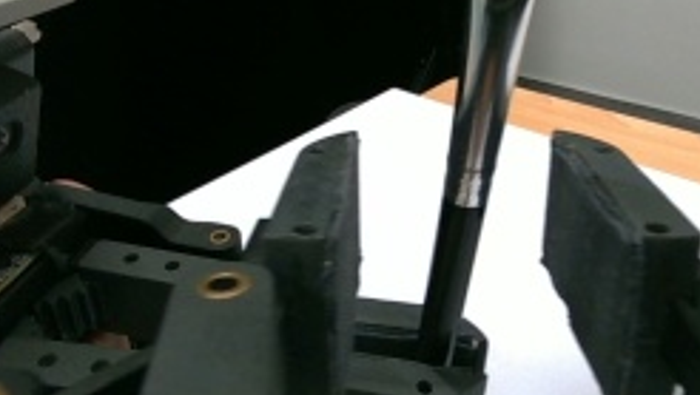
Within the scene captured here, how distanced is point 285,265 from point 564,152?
0.05 m

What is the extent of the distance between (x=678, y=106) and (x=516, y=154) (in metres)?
1.25

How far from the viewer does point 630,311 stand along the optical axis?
0.238 feet

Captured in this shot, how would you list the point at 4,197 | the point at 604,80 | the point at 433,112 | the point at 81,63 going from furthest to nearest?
the point at 604,80 → the point at 81,63 → the point at 433,112 → the point at 4,197

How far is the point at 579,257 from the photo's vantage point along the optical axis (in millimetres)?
87

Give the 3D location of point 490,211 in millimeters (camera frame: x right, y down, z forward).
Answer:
(98, 10, 423)

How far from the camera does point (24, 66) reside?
0.494ft

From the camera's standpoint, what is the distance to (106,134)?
4.183 ft

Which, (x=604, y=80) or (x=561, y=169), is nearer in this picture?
(x=561, y=169)

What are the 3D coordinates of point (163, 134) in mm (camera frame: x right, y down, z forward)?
(-398, -138, 1364)

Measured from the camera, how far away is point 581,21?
1.59 metres

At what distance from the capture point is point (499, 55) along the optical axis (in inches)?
3.17

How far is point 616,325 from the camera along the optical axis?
75 mm

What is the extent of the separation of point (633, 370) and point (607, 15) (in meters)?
1.65

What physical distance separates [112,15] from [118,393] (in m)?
1.27

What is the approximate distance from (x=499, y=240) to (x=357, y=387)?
0.30 meters

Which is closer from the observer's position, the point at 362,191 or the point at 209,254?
the point at 209,254

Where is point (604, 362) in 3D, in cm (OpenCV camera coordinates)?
(3.4, 2.2, 8.1)

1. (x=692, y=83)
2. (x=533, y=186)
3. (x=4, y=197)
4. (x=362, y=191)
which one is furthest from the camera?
(x=692, y=83)

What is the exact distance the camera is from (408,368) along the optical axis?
0.380 ft

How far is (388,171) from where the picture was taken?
0.49 meters

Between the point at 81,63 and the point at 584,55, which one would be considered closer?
the point at 81,63

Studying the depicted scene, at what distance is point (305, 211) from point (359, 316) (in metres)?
0.05
